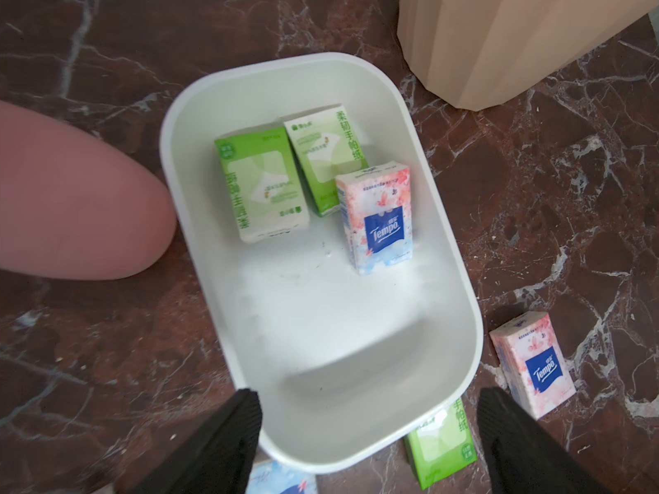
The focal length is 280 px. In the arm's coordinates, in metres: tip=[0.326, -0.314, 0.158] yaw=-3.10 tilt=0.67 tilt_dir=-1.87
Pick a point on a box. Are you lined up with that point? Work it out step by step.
Box: pixel (317, 325)
Spot straight below the gripper: (323, 336)
Offset right in the image ~ -0.005 m
Offset up in the image ~ 0.008 m
Image right, in the arm's axes = (cos(yaw), sin(yaw)) = (cos(-3.10), sin(-3.10)) = (-0.999, -0.042)
Image up, in the arm's axes = (-sin(yaw), cos(yaw)) = (0.042, -0.999)
Move = offset right * image right + offset up * image up = -0.005 * (-0.999, -0.042) + 0.008 * (0.042, -0.999) = (0.005, -0.008) m
New position = tip + move = (0.326, -0.314) + (0.005, -0.008) = (0.331, -0.322) m
Length of the move = sqrt(0.005**2 + (-0.008)**2) = 0.009 m
Lined up (within 0.02 m)? 0.009 < 0.02, so yes
